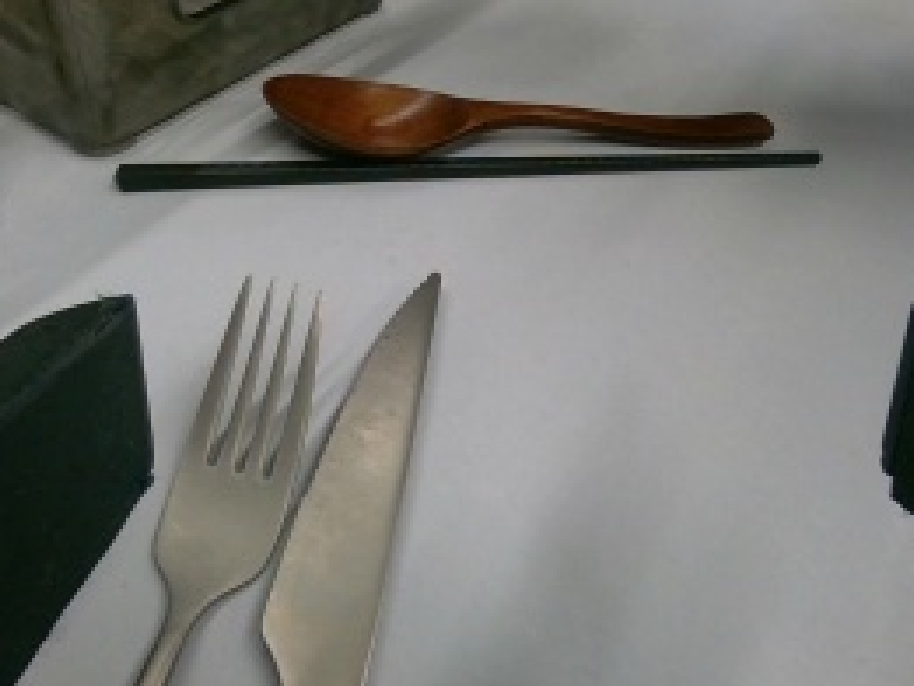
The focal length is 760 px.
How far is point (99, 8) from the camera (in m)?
0.20
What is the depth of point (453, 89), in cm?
28.1
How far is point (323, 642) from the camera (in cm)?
13.6
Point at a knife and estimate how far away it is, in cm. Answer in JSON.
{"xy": [320, 610], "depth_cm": 14.0}
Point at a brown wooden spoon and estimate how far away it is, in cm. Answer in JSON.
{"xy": [369, 120], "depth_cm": 23.4}
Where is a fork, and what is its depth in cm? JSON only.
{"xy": [239, 460], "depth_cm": 16.3}
